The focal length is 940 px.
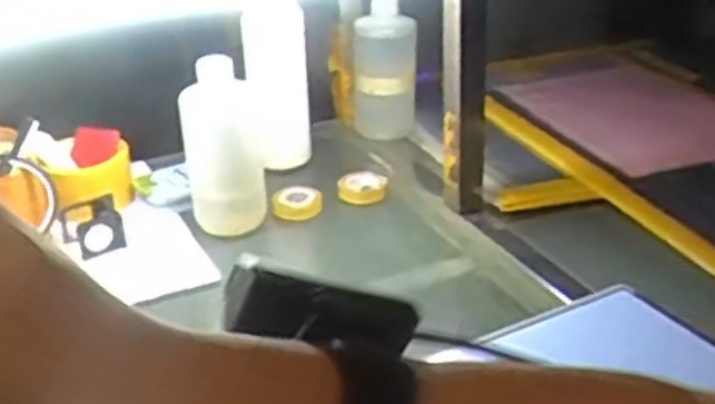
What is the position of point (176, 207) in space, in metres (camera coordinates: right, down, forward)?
(-0.189, 0.006, 0.973)

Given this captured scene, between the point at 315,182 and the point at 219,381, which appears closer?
the point at 219,381

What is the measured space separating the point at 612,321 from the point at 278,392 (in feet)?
1.866

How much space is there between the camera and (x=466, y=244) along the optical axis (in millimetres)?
931

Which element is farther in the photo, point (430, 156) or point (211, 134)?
point (430, 156)

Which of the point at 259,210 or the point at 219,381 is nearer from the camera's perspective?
the point at 219,381

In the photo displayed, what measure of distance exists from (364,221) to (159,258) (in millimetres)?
220

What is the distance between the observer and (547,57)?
1465 millimetres

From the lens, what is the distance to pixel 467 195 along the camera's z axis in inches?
39.83

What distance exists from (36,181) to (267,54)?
291mm

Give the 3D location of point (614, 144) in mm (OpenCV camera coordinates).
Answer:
(311, -70, 1144)

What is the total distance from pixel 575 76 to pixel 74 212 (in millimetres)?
766

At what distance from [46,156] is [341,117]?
427mm

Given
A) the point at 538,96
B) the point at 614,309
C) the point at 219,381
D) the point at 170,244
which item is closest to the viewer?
the point at 219,381

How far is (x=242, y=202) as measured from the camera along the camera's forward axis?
37.64 inches

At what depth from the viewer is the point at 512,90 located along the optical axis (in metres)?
1.340

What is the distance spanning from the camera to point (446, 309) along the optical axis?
81.2 cm

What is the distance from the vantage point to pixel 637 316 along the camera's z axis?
31.60 inches

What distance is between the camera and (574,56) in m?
1.468

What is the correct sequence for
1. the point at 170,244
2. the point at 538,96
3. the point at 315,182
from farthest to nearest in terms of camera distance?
the point at 538,96 > the point at 315,182 > the point at 170,244

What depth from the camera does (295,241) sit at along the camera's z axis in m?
0.955

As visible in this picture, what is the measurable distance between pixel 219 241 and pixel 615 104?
611 mm

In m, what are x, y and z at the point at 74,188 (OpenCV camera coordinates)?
(-0.299, -0.014, 0.981)
